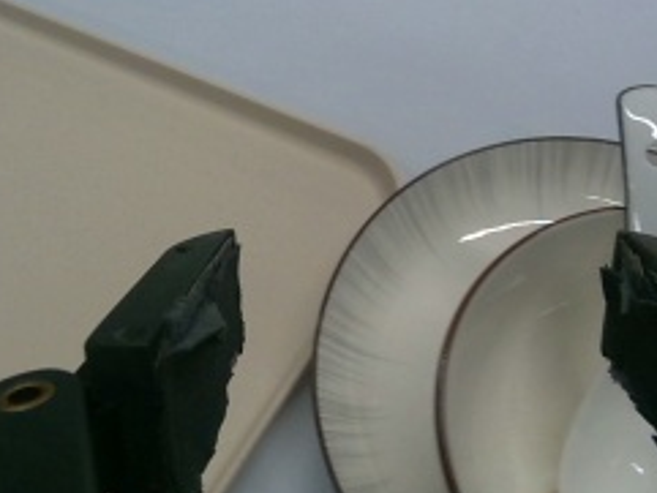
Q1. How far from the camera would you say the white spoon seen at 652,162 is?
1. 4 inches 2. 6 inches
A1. 2

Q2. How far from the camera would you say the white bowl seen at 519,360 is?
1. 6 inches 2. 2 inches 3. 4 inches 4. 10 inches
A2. 1

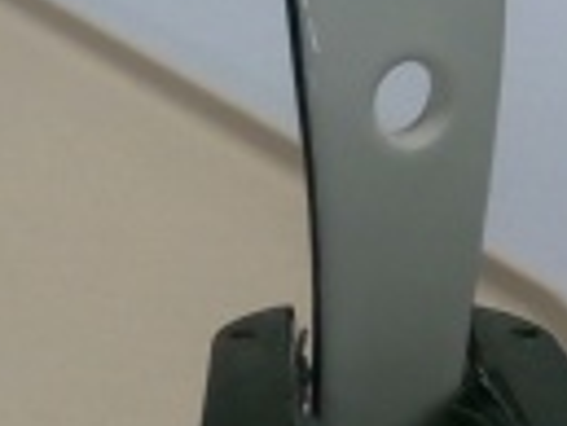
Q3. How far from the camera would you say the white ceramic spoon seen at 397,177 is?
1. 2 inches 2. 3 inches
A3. 2

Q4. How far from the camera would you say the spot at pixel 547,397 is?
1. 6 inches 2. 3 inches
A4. 2

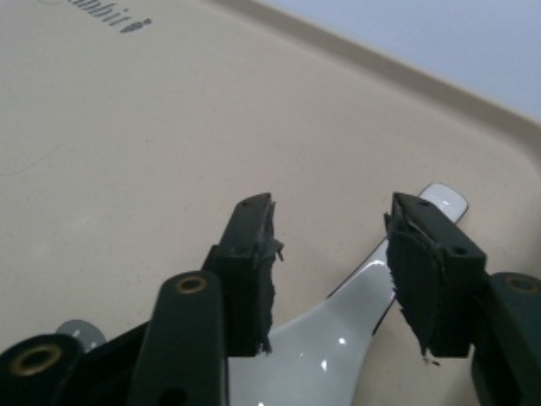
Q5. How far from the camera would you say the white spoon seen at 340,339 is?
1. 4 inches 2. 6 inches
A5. 1

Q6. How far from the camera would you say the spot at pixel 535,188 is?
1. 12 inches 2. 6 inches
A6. 2

